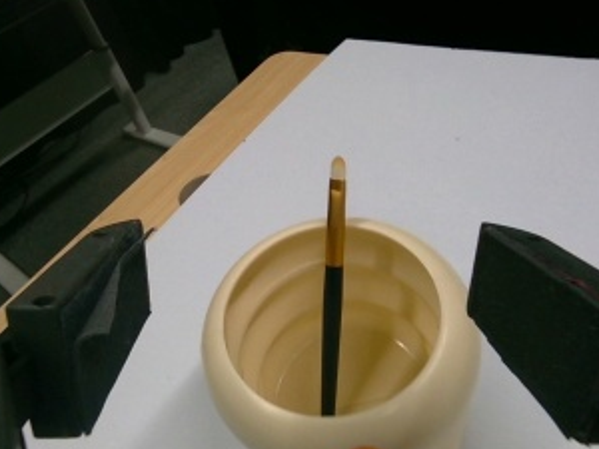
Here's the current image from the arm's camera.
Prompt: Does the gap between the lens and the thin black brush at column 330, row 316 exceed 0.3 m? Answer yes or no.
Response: no

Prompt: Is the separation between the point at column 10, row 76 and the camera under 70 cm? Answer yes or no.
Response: no

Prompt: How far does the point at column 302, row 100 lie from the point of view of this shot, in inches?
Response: The depth is 16.8 in.

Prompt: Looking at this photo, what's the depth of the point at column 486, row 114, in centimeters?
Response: That's 36.3 cm.

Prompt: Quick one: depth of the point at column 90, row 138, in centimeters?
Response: The camera is 184.5 cm from the point at column 90, row 138.

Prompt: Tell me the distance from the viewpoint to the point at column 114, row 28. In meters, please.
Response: 1.836 m, roughly.

